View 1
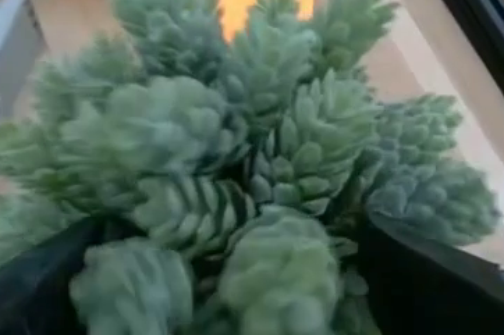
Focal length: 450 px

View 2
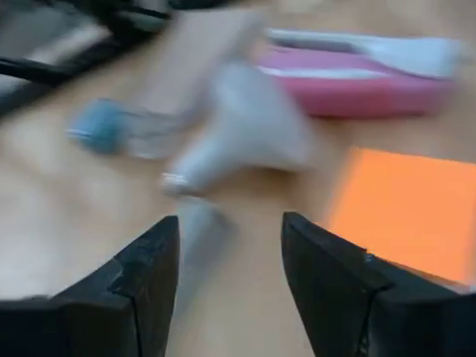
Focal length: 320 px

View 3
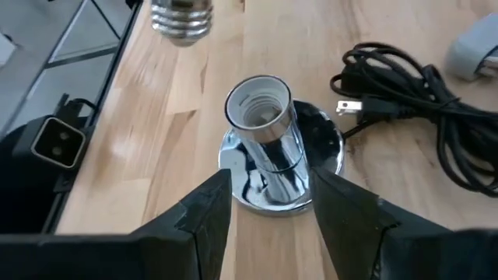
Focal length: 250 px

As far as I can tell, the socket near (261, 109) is 13.4 centimeters from the camera.
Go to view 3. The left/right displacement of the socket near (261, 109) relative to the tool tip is 0.4 centimeters left.
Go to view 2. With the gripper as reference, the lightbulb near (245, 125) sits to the right.
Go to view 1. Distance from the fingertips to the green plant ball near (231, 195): 1.6 centimeters.
